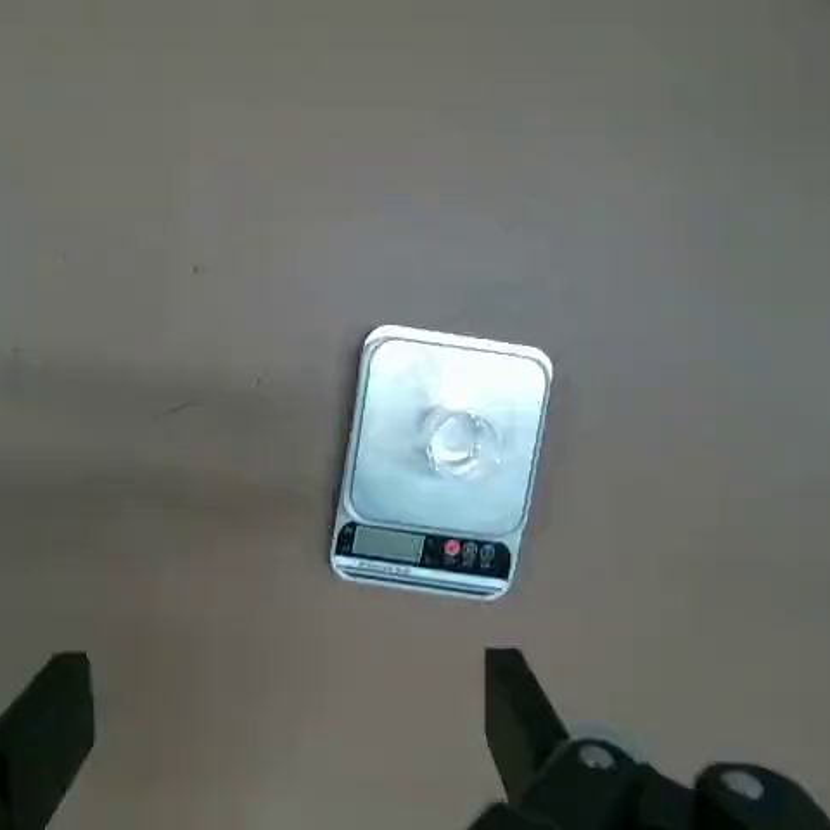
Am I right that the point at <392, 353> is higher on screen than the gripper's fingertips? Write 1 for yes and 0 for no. 1
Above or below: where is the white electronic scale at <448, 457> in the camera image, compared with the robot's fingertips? above
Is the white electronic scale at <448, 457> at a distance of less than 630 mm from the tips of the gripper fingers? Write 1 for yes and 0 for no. 1
